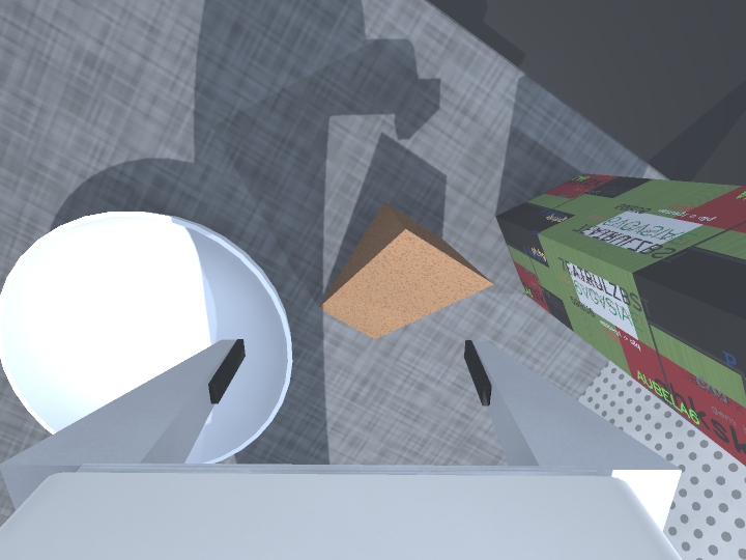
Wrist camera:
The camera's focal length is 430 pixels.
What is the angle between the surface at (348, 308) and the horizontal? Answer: 51 degrees.
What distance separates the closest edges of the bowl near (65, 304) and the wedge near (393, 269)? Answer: 1.5 inches.
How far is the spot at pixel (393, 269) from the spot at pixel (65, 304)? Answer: 9.3 inches.
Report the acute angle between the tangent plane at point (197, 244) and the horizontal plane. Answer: 47 degrees.
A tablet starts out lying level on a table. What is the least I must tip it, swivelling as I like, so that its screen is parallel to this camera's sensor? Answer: 17 degrees.
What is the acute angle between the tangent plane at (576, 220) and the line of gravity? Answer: 0 degrees.
